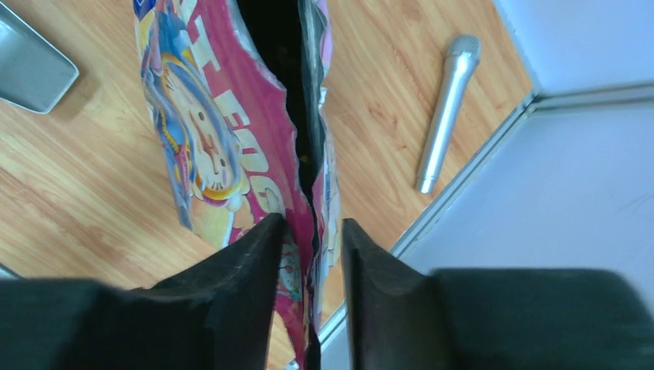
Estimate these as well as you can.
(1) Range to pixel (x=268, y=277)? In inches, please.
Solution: approximately 4.9 in
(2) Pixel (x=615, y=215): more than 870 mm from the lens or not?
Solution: no
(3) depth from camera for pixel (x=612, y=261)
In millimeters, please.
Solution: approximately 359 mm
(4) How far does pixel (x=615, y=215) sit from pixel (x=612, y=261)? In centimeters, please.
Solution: approximately 6.7 cm
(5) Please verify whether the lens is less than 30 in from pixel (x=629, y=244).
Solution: yes
